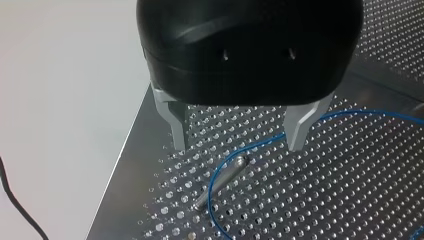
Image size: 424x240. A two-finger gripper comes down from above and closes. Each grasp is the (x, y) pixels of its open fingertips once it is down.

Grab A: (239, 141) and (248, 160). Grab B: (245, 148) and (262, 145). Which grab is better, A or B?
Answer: A

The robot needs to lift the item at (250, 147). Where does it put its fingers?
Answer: [[250, 138], [258, 155]]

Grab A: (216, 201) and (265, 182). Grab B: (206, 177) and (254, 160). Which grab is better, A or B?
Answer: B

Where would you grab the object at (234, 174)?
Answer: [[227, 159], [236, 183]]

